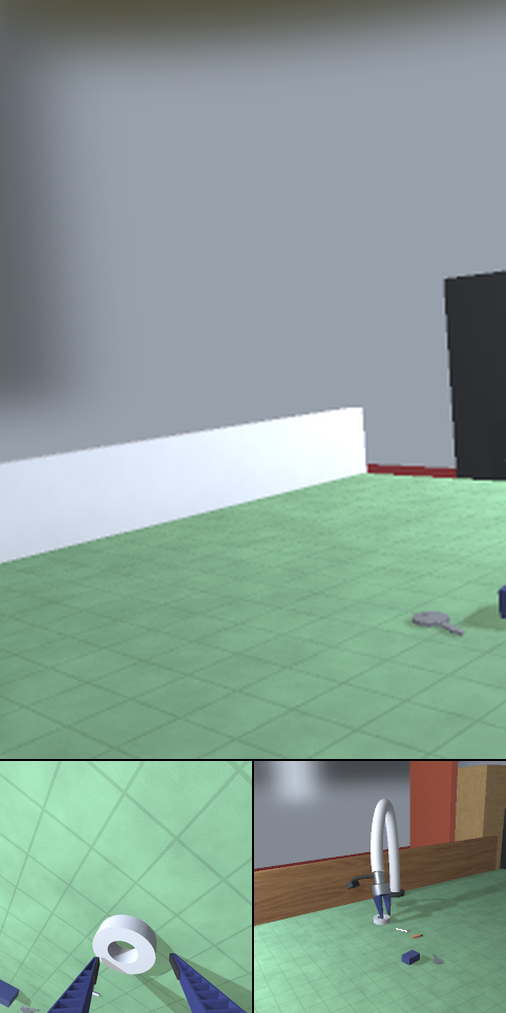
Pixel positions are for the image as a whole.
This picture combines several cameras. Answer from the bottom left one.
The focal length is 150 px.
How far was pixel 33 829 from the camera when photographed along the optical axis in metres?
0.14

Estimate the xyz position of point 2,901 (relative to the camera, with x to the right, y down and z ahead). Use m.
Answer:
(-0.154, 0.018, 0.189)

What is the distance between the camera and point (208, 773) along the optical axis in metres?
0.09

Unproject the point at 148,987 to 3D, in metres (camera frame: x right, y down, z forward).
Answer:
(0.030, 0.134, 0.199)

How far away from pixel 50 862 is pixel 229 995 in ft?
0.80

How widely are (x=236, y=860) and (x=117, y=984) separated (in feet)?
0.69

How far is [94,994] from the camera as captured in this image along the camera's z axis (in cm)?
23.1

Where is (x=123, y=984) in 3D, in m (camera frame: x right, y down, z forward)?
(-0.003, 0.136, 0.209)

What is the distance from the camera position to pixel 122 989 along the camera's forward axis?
214mm

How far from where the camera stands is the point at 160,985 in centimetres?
19.0

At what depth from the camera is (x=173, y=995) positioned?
19.4cm

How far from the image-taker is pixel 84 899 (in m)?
0.16

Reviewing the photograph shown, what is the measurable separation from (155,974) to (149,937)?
2.92 inches

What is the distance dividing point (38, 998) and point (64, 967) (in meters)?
0.15

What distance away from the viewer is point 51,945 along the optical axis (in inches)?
8.14

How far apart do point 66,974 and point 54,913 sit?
119 millimetres

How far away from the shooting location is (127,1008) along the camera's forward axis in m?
0.23
